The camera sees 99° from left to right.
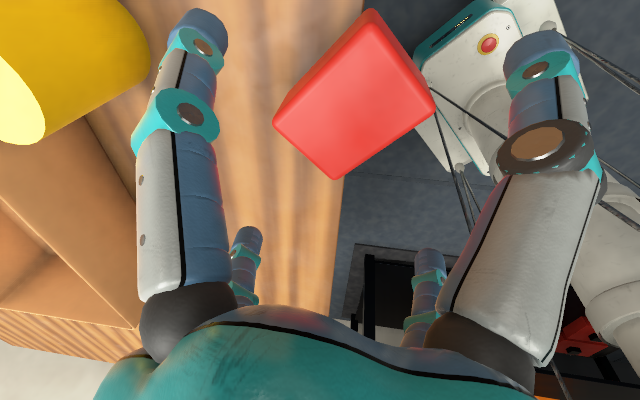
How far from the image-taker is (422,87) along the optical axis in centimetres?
14.4

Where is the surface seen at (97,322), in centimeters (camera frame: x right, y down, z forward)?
(-27.6, 15.2, 34.0)

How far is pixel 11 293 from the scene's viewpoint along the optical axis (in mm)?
364

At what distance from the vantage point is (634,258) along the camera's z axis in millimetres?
341

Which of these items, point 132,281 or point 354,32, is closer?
point 354,32

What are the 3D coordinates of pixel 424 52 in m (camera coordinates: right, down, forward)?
(0.290, -0.409, 0.761)

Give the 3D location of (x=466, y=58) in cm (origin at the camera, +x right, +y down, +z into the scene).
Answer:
(37.6, -36.3, 70.5)

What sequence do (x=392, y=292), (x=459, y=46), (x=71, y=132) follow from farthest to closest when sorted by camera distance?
(x=392, y=292), (x=459, y=46), (x=71, y=132)

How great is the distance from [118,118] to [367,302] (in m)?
1.392

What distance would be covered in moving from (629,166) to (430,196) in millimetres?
738

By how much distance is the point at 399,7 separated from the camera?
0.845 m

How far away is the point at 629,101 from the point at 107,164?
145.2 centimetres

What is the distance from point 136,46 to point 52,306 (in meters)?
0.368

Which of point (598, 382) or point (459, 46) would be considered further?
point (598, 382)

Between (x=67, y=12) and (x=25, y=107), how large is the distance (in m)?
0.058

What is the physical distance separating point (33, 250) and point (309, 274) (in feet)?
1.299

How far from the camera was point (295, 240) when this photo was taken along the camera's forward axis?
1.046 ft

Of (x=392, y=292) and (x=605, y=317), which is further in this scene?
(x=392, y=292)

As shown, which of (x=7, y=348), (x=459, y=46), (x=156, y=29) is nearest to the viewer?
(x=156, y=29)

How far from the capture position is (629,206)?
404 millimetres

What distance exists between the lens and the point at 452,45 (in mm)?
690

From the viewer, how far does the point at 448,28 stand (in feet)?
2.449

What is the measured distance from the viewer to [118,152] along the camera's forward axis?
0.871 feet
